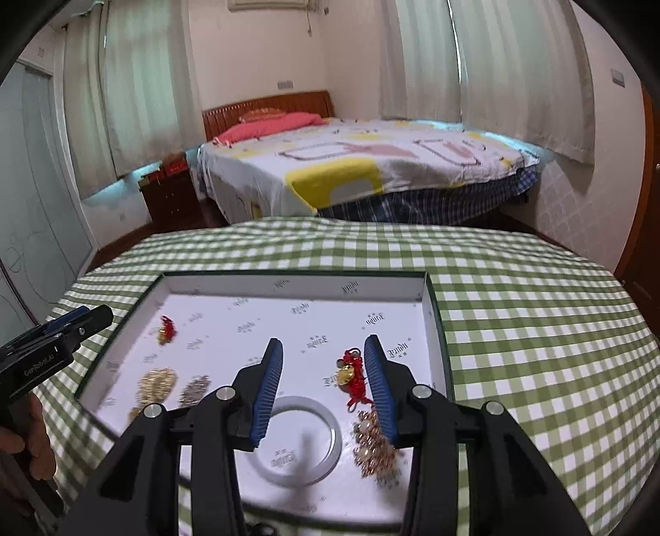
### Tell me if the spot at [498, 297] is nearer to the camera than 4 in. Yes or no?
No.

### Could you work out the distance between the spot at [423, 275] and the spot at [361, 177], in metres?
Going straight from the spot at [423, 275] to the spot at [361, 177] covers 0.353 m.

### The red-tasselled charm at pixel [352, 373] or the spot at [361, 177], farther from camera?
Of the red-tasselled charm at pixel [352, 373] and the spot at [361, 177], the more distant from the viewpoint is the spot at [361, 177].

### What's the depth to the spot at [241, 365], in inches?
From the lens, the spot at [241, 365] is about 8.4 in away.

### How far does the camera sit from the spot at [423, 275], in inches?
From the viewpoint of this photo, the spot at [423, 275] is 9.2 in away.

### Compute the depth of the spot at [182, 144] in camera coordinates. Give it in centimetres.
The camera sees the spot at [182, 144] at a depth of 179.5 cm.

